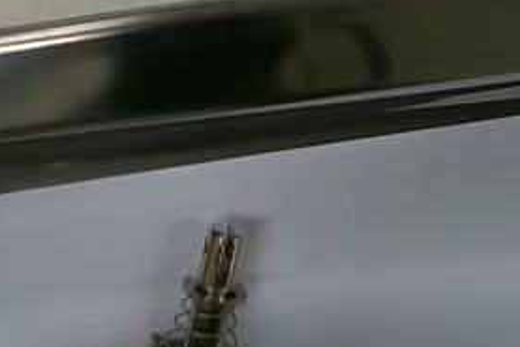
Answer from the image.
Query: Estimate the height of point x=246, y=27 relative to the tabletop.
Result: 1.2 in
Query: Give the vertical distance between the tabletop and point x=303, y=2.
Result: 1.1 in
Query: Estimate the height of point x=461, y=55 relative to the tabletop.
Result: 1.1 in
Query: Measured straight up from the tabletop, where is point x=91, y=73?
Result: 1.2 in
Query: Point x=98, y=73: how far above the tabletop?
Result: 1.2 in
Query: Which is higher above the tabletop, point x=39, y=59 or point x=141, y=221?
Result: point x=39, y=59
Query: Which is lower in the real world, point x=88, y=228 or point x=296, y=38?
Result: point x=88, y=228
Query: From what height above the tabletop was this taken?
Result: 4.2 in
